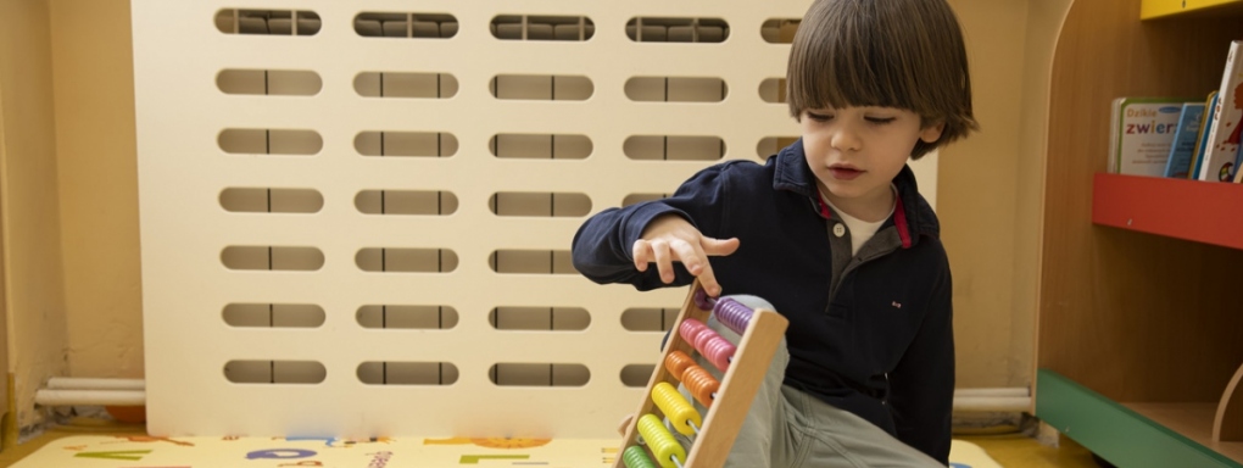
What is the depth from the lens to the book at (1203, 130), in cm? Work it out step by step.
Edges: (1215, 90), (1192, 179)
Actual span across the line of sight ≈ 11.1 cm
Span in the image = √((1215 − 1192)² + (179 − 90)²) = 92 px
Focal length ≈ 1080 px
Distance = focal length × actual span ÷ span in the image = 1080 × 11.1 ÷ 92 = 130.3 cm
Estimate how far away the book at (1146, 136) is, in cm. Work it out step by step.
Edges: (1146, 97), (1146, 176)
Actual span across the line of sight ≈ 10.1 cm
Span in the image = 176 − 97 = 79 px
Distance = focal length × actual span ÷ span in the image = 1080 × 10.1 ÷ 79 = 138.1 cm
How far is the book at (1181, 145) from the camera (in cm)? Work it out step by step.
Edges: (1195, 102), (1174, 178)
Actual span across the line of sight ≈ 9.9 cm
Span in the image = √((1195 − 1174)² + (178 − 102)²) = 79 px
Distance = focal length × actual span ÷ span in the image = 1080 × 9.9 ÷ 79 = 135.3 cm
